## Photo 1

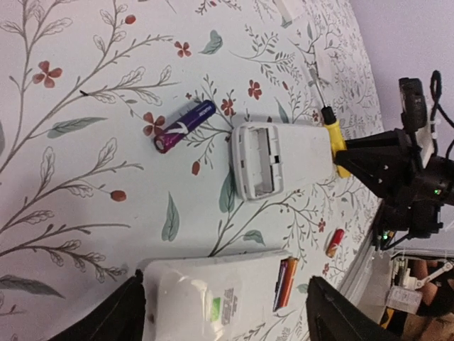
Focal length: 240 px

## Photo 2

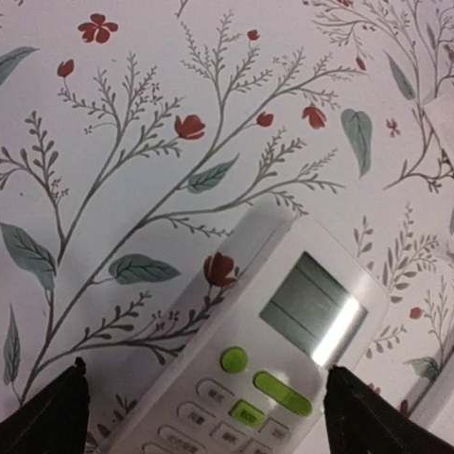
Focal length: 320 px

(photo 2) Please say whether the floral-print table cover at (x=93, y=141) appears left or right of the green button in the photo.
Left
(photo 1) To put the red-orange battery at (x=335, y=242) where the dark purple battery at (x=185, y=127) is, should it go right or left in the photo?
Left
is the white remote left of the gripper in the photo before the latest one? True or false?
True
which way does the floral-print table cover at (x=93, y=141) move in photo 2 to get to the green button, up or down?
Down
